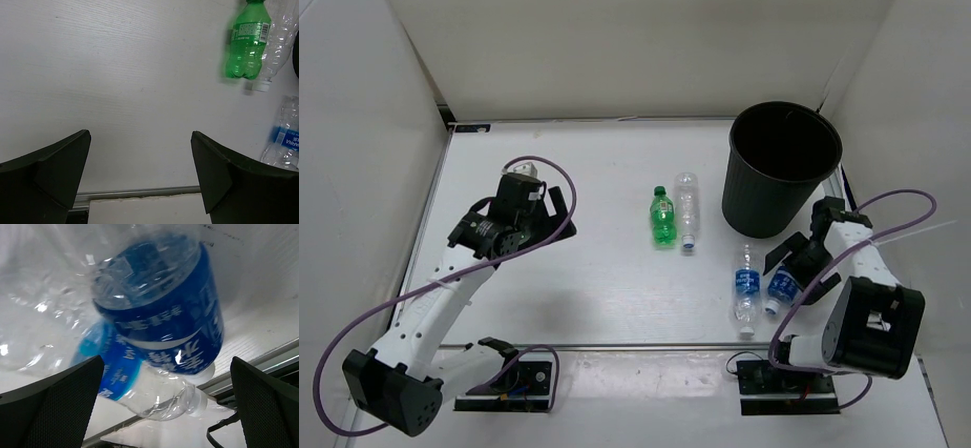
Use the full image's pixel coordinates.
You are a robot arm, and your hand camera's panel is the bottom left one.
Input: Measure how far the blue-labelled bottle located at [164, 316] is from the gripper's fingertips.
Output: Distance is 4.5cm.
